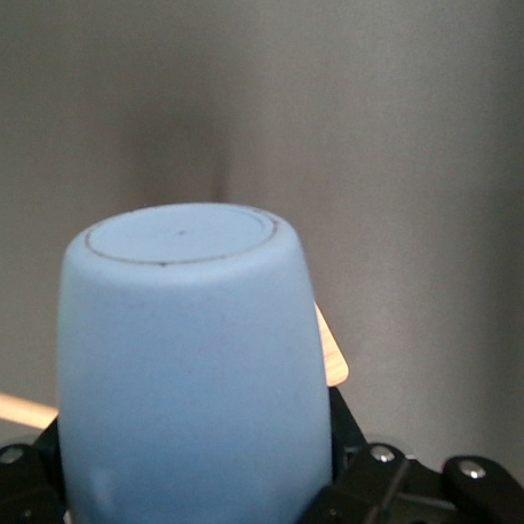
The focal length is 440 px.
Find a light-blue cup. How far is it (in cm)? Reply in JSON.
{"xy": [195, 420], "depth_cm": 11.3}
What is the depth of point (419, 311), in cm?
41.7
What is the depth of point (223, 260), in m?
0.12
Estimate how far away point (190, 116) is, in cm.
43.3
